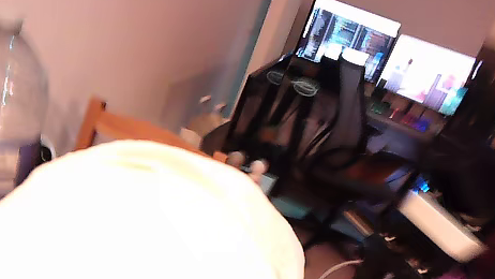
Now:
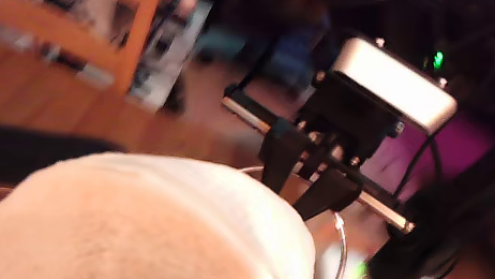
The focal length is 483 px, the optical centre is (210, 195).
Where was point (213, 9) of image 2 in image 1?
[278, 181]
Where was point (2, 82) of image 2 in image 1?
hidden
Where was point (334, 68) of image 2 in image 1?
moved
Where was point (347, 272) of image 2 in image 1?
out of view
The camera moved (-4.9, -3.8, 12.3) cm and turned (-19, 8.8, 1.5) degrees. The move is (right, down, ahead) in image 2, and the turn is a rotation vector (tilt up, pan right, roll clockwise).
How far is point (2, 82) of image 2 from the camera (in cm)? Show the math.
Same point in image 1: hidden, so can't triangulate
Estimated depth ≈ 70.6 cm
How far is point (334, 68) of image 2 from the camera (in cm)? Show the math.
Same point in image 1: it moved, so can't triangulate
Estimated depth ≈ 31.3 cm
